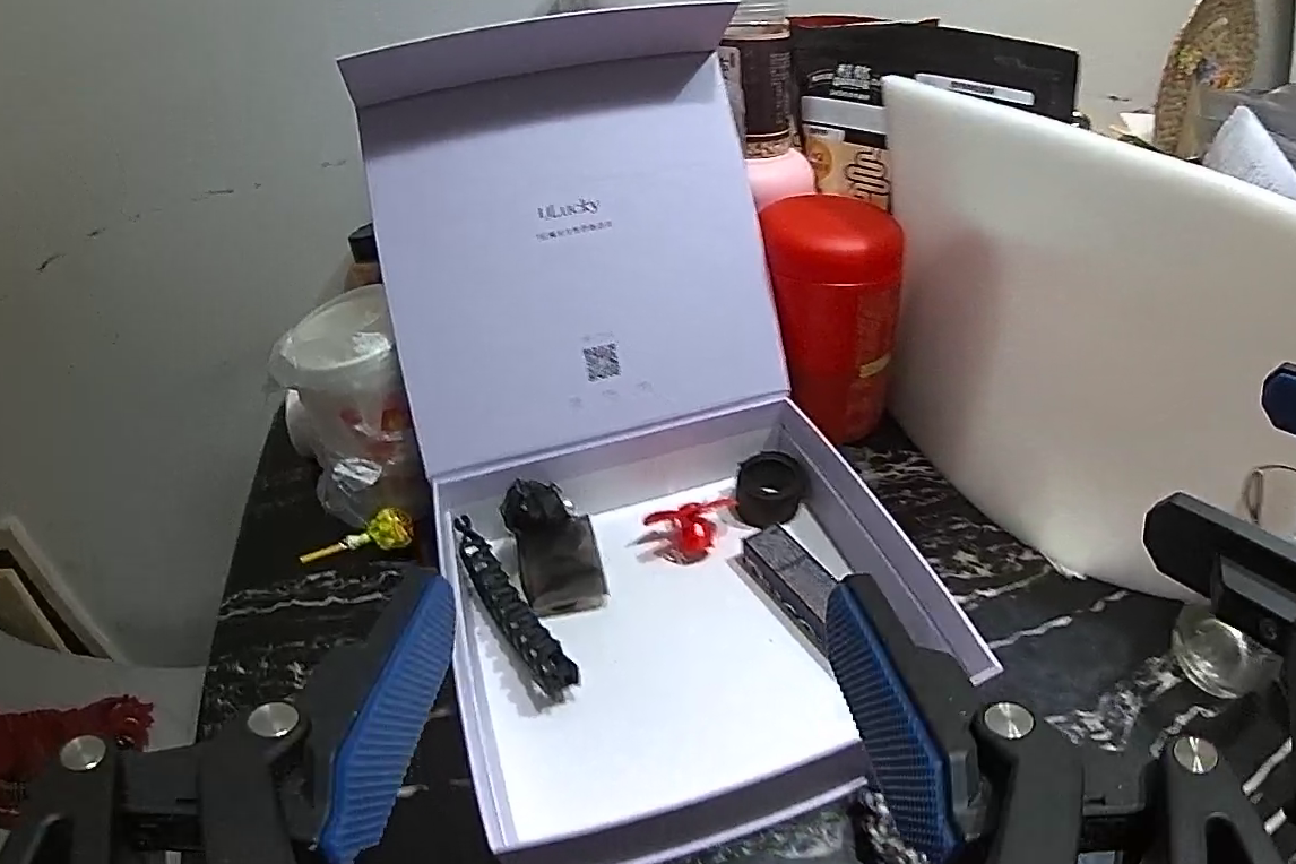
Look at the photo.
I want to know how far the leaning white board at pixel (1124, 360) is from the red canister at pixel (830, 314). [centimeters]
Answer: ~17.9cm.
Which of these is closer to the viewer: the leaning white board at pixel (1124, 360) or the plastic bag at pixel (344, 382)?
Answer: The leaning white board.
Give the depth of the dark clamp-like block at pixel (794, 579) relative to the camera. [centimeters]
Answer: ~35.2cm.
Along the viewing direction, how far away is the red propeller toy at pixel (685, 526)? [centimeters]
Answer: ~39.1cm.
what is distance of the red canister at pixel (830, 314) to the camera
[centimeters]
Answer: ~40.8cm.
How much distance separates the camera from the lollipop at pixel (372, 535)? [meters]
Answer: ~0.409m.
